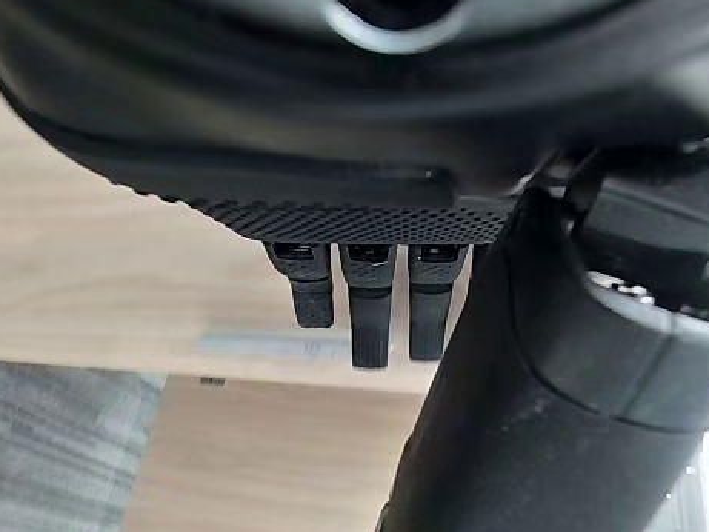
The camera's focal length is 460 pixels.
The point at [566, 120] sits 49 mm from the camera.
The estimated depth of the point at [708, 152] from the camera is 50 mm.
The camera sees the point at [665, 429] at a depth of 52 mm.
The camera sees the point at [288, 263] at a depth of 145 mm.
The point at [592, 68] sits 44 mm from the camera.
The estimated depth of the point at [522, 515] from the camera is 60 mm.
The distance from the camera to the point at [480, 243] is 99 mm.
